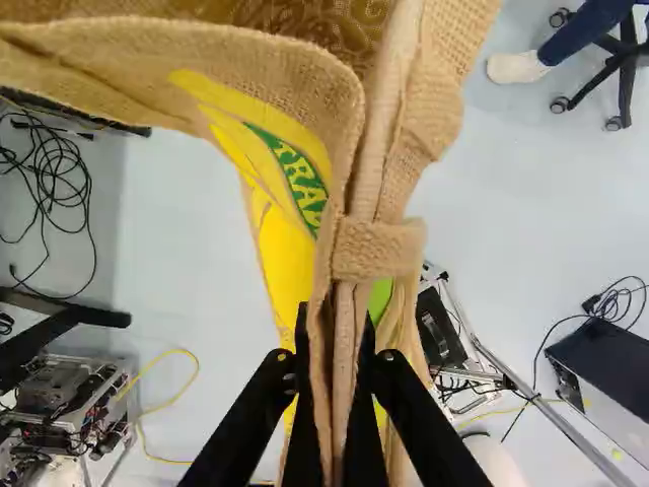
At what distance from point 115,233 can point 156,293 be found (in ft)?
1.042

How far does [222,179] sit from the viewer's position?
1050mm

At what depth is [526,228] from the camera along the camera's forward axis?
1.242 metres

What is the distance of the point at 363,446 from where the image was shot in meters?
0.087

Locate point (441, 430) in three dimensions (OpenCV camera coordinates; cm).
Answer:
(4.1, 6.7, 9.1)

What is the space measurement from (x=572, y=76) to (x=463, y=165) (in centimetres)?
62.5

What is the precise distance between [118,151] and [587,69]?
208.3cm

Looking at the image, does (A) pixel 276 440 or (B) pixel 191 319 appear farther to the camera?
(A) pixel 276 440

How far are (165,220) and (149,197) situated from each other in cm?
11.3

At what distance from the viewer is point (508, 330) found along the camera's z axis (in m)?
1.413

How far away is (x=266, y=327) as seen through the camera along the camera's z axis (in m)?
1.264

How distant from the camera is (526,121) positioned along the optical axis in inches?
43.21

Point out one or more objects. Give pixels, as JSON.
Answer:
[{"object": "woven strap", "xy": [376, 132]}]

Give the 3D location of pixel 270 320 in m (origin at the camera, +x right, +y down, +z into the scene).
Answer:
(-0.324, 0.344, 1.256)

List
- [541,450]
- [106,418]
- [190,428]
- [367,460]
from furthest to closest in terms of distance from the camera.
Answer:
[541,450], [190,428], [106,418], [367,460]

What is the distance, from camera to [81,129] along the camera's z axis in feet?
3.025

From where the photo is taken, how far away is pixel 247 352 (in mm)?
1295

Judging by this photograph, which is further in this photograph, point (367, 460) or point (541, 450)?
point (541, 450)
